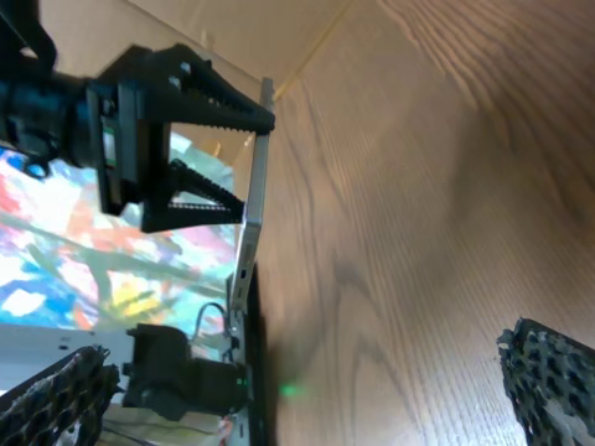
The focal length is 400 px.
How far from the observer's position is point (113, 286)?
121.5 cm

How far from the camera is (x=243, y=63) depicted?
0.78m

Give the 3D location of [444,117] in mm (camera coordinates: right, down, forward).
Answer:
(153, -110, 418)

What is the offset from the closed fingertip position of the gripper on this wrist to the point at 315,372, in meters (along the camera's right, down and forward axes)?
(0.021, 0.128, 0.342)

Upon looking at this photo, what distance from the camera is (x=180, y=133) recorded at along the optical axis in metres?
0.88

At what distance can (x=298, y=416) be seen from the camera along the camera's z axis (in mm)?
437

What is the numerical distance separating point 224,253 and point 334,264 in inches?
28.69

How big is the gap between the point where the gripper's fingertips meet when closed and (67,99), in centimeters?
22.3

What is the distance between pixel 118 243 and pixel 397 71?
2.888 ft

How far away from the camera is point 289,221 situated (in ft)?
2.00

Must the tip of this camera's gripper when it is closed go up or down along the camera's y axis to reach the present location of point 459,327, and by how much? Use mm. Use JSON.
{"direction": "down", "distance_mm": 48}

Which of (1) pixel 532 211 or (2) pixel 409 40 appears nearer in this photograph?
(1) pixel 532 211

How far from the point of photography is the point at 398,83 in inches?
19.98

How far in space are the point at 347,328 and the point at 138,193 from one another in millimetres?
252

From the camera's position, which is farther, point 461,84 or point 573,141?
point 461,84

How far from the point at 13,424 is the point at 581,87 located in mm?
383

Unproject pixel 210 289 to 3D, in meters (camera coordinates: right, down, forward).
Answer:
(-0.275, 0.209, 1.267)

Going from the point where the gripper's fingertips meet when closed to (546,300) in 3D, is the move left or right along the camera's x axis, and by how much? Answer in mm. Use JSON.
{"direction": "right", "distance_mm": 170}

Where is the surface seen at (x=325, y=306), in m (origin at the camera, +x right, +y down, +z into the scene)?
(0.032, 0.097, 0.466)

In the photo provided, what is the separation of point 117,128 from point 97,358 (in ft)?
0.56

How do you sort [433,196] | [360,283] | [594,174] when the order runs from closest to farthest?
[594,174] < [433,196] < [360,283]

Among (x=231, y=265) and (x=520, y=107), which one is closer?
(x=520, y=107)

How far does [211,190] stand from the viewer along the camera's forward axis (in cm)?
31.2

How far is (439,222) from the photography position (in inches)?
14.65

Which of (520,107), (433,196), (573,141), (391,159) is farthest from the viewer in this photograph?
(391,159)

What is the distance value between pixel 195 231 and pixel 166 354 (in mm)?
669

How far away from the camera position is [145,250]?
1.12 meters
